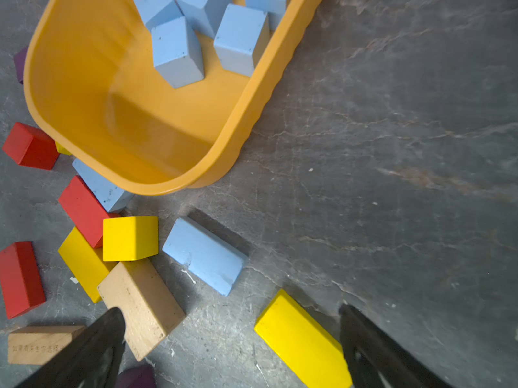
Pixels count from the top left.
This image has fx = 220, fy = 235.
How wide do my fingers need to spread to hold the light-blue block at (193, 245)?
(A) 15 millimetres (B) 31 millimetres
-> B
